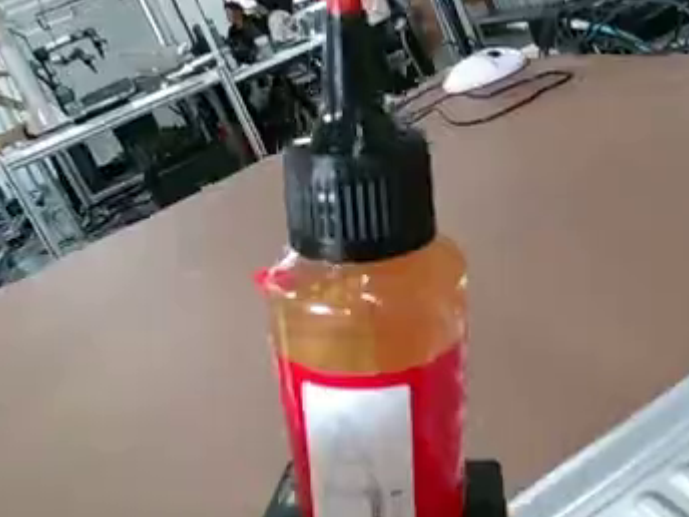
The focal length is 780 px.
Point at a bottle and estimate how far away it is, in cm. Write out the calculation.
Location: (365, 293)
Endpoints: (271, 321), (465, 321)
Size in pixels = 465 - 271 = 194 px
Real size ~ 2.9 cm
Depth = focal length * real size / size in pixels = 780 * 2.9 / 194 = 11.7 cm
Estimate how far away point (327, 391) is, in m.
0.111
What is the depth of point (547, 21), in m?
1.195
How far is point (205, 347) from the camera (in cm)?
61.0
